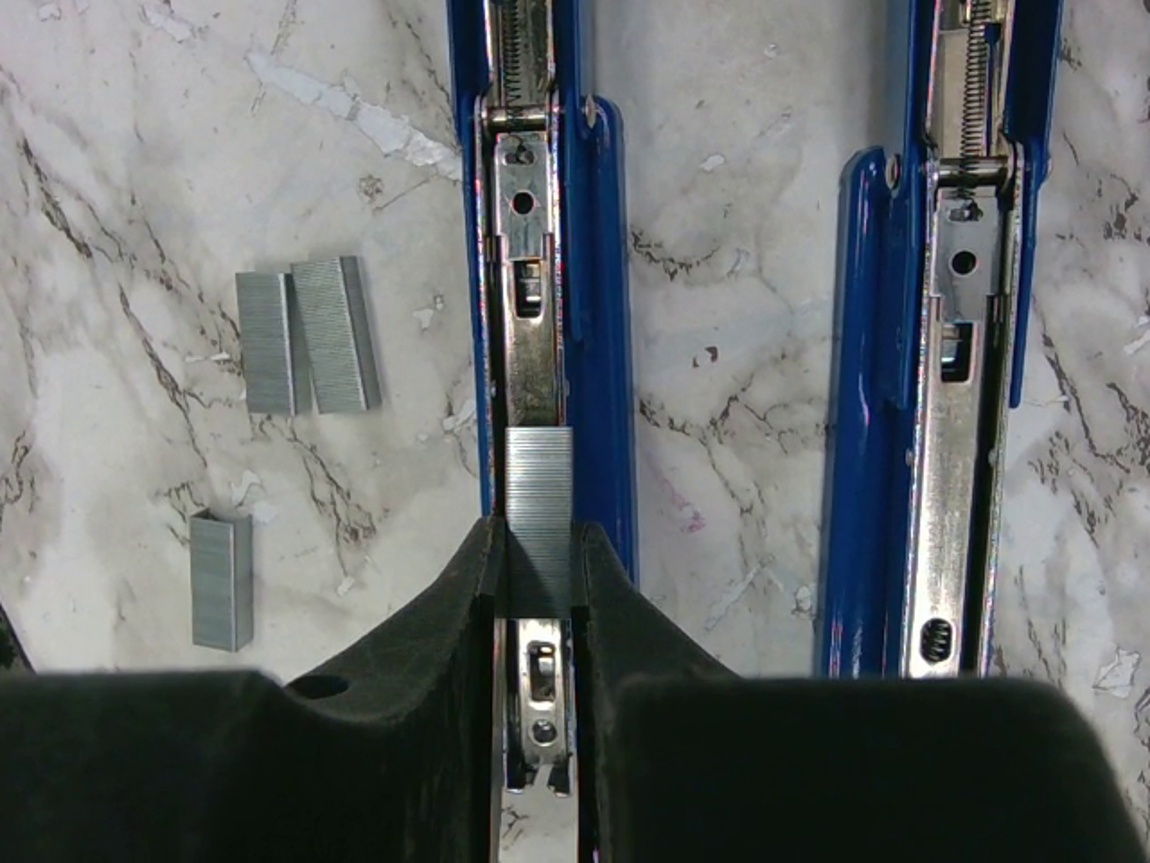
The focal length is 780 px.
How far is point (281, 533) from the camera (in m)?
0.198
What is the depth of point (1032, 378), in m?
0.161
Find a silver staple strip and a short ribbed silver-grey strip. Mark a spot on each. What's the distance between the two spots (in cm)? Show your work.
Silver staple strip: at (277, 376), depth ≈ 18.0 cm
Short ribbed silver-grey strip: at (331, 297), depth ≈ 17.5 cm
Gap across the image ≈ 2.2 cm
Depth gap = 18.0 − 17.5 = 0.5 cm
Total distance = √(gap across the image² + depth gap²) = √(2.2² + 0.5²) = 2.3 cm
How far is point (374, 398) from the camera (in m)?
0.183
